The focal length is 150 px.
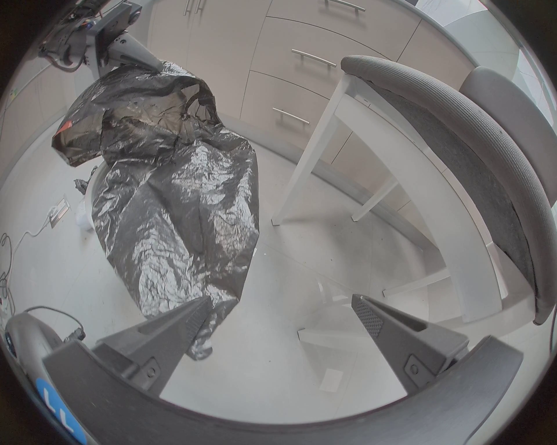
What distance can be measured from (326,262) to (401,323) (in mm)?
447

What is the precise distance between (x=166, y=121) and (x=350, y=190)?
0.72m

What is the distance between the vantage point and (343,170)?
0.58 meters

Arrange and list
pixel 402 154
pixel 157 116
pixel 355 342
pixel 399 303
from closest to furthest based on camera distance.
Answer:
pixel 402 154, pixel 157 116, pixel 355 342, pixel 399 303

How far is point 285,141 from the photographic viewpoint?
602mm

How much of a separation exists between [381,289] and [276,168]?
2.152 ft

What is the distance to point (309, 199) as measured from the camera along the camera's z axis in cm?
60.1

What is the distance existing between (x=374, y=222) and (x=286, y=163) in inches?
20.44

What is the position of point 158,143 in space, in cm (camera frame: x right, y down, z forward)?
(-15.9, -10.5, 15.0)

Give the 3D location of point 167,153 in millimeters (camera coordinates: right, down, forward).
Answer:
(-153, -95, 165)

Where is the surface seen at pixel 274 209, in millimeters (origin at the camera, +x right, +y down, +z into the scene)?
(-16, -48, 518)

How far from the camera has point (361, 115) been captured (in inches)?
6.15

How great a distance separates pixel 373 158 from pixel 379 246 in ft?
1.24

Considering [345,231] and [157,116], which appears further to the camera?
[345,231]

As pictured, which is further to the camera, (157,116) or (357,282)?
(357,282)

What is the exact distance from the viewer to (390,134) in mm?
125

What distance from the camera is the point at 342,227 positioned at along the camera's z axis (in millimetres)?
575

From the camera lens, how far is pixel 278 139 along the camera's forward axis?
24.44 inches

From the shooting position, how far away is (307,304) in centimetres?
37.8

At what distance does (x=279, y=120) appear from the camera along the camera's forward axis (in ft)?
1.75

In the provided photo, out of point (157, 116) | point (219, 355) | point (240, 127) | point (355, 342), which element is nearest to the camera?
point (157, 116)

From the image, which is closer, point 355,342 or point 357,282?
point 355,342

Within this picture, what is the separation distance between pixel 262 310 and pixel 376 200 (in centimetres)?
53.6
